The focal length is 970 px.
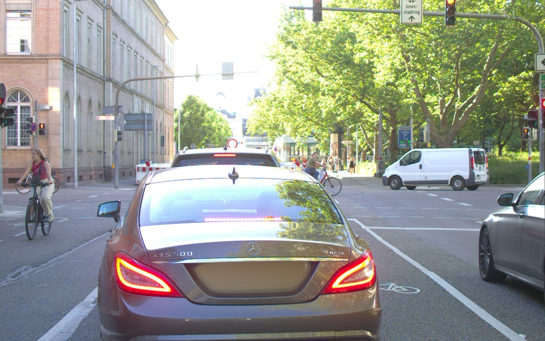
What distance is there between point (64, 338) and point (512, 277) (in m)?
5.65

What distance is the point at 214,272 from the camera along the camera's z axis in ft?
18.7

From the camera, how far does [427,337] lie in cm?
831

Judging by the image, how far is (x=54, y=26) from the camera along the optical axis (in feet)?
145

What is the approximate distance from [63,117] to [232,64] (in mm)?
8851

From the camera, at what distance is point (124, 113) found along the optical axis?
59.4 m

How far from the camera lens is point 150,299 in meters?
5.69

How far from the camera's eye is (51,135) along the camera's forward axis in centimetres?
4434

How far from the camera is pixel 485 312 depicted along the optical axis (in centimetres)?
963

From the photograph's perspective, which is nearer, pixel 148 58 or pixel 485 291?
pixel 485 291

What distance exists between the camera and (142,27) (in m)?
65.7

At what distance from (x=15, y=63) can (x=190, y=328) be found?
4070 centimetres

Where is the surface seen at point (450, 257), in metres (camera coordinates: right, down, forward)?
(2.78, 1.39, 14.99)

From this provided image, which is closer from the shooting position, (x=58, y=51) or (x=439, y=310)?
(x=439, y=310)

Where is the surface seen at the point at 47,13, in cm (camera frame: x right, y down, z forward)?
(-1017, -694, 4430)

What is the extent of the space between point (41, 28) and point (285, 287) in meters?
40.7

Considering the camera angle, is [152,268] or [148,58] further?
[148,58]

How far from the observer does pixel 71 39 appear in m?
44.7

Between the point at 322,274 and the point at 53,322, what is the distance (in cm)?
416

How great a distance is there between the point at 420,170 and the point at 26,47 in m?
18.9

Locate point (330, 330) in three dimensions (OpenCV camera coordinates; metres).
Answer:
(0.35, 0.94, 5.63)

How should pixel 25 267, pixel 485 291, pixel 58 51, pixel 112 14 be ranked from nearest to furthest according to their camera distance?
1. pixel 485 291
2. pixel 25 267
3. pixel 58 51
4. pixel 112 14

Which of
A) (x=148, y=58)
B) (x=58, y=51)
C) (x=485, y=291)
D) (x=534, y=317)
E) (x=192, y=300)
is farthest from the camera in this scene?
(x=148, y=58)
